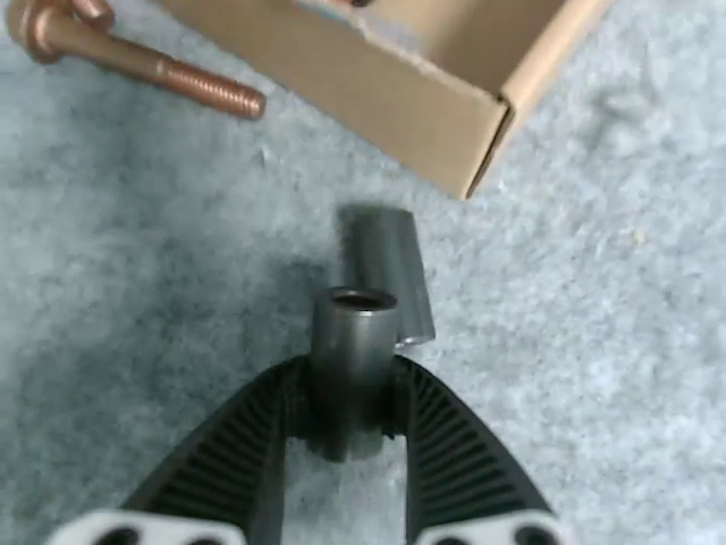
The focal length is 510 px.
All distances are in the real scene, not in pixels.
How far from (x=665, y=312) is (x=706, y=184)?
44 mm

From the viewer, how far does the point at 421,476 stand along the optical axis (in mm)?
89

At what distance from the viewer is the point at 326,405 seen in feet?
0.368

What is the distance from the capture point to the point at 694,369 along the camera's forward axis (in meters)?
0.143

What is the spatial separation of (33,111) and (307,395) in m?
0.128

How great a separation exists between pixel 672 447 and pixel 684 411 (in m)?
0.011

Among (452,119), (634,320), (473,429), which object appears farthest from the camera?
(634,320)

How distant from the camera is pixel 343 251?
5.94 inches

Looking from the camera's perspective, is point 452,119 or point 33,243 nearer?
point 452,119

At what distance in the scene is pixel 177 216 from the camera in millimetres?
152

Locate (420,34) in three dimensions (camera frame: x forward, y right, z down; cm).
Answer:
(16.8, 1.4, -7.8)

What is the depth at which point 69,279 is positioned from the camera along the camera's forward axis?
0.147m

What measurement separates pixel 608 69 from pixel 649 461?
12.1 centimetres

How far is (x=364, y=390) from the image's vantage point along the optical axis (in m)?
0.110

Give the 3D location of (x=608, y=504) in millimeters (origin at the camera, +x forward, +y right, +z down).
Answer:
(134, 61, 61)

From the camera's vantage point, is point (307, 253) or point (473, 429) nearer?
point (473, 429)

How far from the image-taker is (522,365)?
14.3cm
